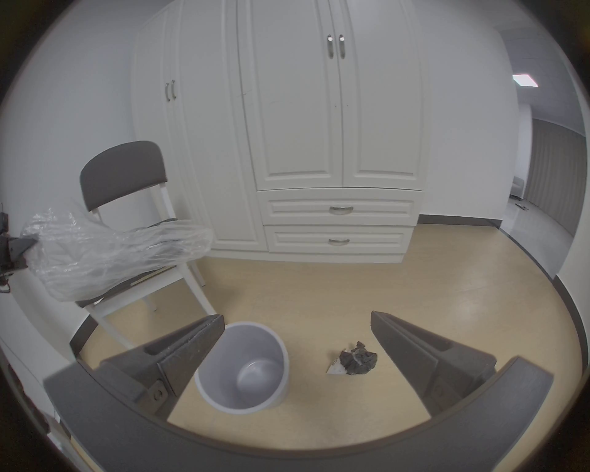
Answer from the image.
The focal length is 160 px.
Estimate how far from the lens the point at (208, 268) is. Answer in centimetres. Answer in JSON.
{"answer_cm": 95.6}

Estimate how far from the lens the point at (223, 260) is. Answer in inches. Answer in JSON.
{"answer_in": 40.2}

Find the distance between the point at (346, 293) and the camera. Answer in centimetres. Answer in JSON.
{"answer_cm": 71.8}

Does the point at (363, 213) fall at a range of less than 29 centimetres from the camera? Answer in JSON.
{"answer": false}

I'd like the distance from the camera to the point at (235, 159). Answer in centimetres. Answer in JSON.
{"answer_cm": 66.9}

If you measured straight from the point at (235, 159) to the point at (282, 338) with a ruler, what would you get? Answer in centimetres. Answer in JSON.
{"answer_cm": 79.3}

